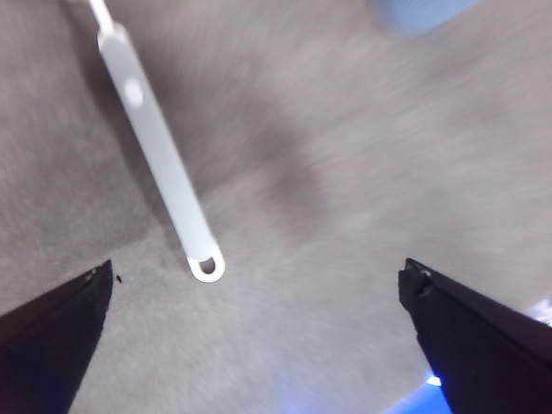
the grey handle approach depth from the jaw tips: 134 millimeters.
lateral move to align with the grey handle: Left 60 millimeters.
